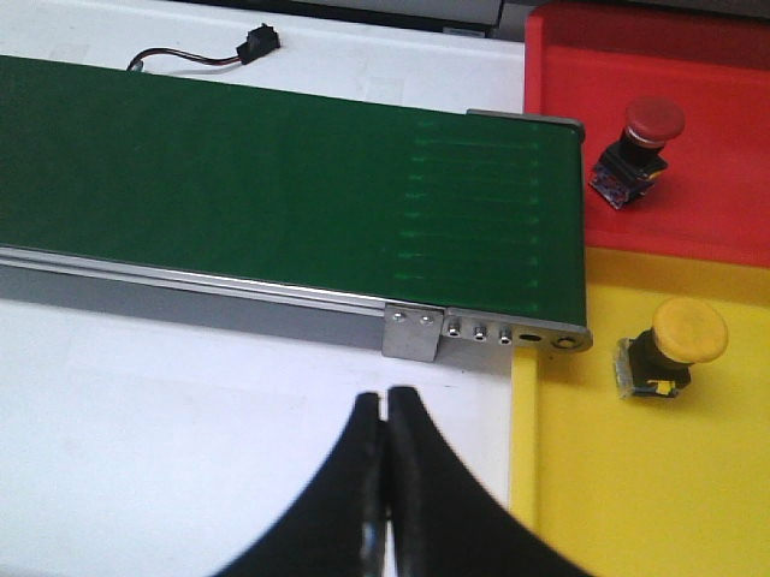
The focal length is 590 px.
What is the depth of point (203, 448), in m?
0.353
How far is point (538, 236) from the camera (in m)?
0.348
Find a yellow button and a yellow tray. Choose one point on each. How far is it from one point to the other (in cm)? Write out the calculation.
Yellow button: pixel (685, 335), depth ≈ 30.9 cm
Yellow tray: pixel (627, 480), depth ≈ 33.9 cm
Difference in the image plane ≈ 8.7 cm
Depth difference = 33.9 − 30.9 = 3.0 cm
Straight-line distance = √(difference in the image plane² + depth difference²) = √(8.7² + 3.0²) = 9.2 cm
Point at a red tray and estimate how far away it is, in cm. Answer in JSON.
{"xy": [710, 191], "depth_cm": 45.2}
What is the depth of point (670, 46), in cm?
52.1
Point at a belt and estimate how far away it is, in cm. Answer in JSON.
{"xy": [289, 191], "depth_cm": 36.3}
